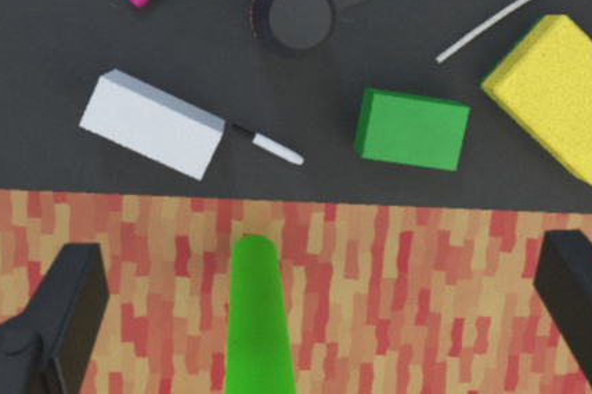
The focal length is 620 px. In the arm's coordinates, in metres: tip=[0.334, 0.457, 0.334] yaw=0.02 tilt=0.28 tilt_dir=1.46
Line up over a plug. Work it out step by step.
Plug: at (270, 145)
Spot straight below the gripper: (267, 87)
Gap right in the image ~ 0.000 m
Gap up in the image ~ -0.041 m
Image right, in the arm's axes = (cos(yaw), sin(yaw)) = (cos(0.02), sin(0.02)) = (1.000, 0.020)
Image up, in the arm's axes = (-sin(yaw), cos(yaw)) = (-0.020, 1.000)
Move = gap right * image right + gap up * image up = 0.000 * (1.000, 0.020) + (-0.041) * (-0.020, 1.000) = (0.001, -0.041) m
New position = tip + move = (0.334, 0.457) + (0.001, -0.041) = (0.335, 0.416) m
Length of the move = sqrt(0.001**2 + (-0.041)**2) = 0.041 m
Lined up already (within 0.02 m)? 0.041 >= 0.02, so no
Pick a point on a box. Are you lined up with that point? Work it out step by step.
Box: at (152, 123)
Spot straight below the gripper: (267, 87)
Gap right in the image ~ -0.075 m
Gap up in the image ~ -0.014 m
Image right, in the arm's axes = (cos(yaw), sin(yaw)) = (cos(0.02), sin(0.02)) = (1.000, 0.020)
Image up, in the arm's axes = (-sin(yaw), cos(yaw)) = (-0.020, 1.000)
Move = gap right * image right + gap up * image up = -0.075 * (1.000, 0.020) + (-0.014) * (-0.020, 1.000) = (-0.075, -0.015) m
New position = tip + move = (0.334, 0.457) + (-0.075, -0.015) = (0.259, 0.442) m
Length of the move = sqrt((-0.075)**2 + (-0.015)**2) = 0.076 m
Lined up (within 0.02 m)? 0.076 >= 0.02, so no
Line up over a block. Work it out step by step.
Block: at (411, 129)
Spot straight below the gripper: (267, 87)
Gap right in the image ~ 0.094 m
Gap up in the image ~ -0.027 m
Image right, in the arm's axes = (cos(yaw), sin(yaw)) = (cos(0.02), sin(0.02)) = (1.000, 0.020)
Image up, in the arm's axes = (-sin(yaw), cos(yaw)) = (-0.020, 1.000)
Move = gap right * image right + gap up * image up = 0.094 * (1.000, 0.020) + (-0.027) * (-0.020, 1.000) = (0.095, -0.025) m
New position = tip + move = (0.334, 0.457) + (0.095, -0.025) = (0.429, 0.432) m
Length of the move = sqrt(0.095**2 + (-0.025)**2) = 0.098 m
Lined up already (within 0.02 m)? 0.098 >= 0.02, so no
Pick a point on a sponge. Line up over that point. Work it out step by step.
Sponge: at (570, 98)
Spot straight below the gripper: (267, 87)
Gap right in the image ~ 0.203 m
Gap up in the image ~ -0.010 m
Image right, in the arm's axes = (cos(yaw), sin(yaw)) = (cos(0.02), sin(0.02)) = (1.000, 0.020)
Image up, in the arm's axes = (-sin(yaw), cos(yaw)) = (-0.020, 1.000)
Move = gap right * image right + gap up * image up = 0.203 * (1.000, 0.020) + (-0.010) * (-0.020, 1.000) = (0.203, -0.006) m
New position = tip + move = (0.334, 0.457) + (0.203, -0.006) = (0.537, 0.451) m
Length of the move = sqrt(0.203**2 + (-0.006)**2) = 0.203 m
Lined up already (within 0.02 m)? 0.203 >= 0.02, so no
